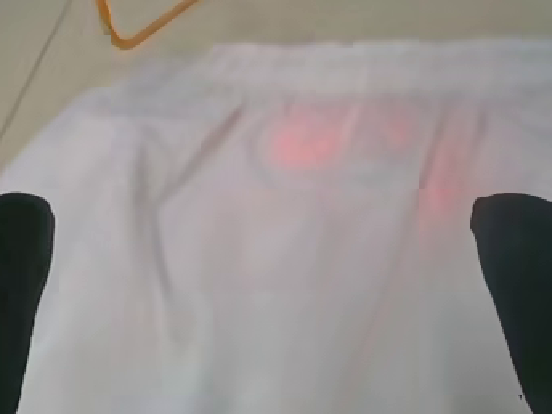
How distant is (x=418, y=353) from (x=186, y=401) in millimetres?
76

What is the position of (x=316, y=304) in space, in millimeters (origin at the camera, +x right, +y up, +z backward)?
(13, -33, -223)

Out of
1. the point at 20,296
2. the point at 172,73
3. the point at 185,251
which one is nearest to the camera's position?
the point at 20,296

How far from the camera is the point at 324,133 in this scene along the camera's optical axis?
0.904 feet

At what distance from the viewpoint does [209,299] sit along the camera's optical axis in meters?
0.233

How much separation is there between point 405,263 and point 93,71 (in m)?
0.260

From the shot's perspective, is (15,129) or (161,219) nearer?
(161,219)

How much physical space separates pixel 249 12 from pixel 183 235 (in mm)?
178

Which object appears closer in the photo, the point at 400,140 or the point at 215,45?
the point at 400,140

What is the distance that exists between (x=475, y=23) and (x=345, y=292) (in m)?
0.151

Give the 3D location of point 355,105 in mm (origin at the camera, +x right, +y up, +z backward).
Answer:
(35, 45, -285)

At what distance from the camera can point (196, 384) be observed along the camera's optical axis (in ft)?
0.707

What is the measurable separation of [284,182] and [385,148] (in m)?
0.043

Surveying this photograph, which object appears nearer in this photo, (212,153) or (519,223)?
(519,223)

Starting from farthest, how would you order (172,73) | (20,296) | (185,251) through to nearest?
(172,73) > (185,251) > (20,296)

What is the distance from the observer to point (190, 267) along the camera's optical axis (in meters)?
0.243

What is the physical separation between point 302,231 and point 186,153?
0.241 feet

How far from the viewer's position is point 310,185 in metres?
0.262

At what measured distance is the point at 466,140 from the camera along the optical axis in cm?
25.5

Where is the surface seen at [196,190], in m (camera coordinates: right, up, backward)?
(-0.034, 0.007, -0.267)

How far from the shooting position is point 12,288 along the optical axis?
0.263 feet

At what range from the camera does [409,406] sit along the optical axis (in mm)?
192

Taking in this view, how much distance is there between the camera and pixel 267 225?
0.250 m
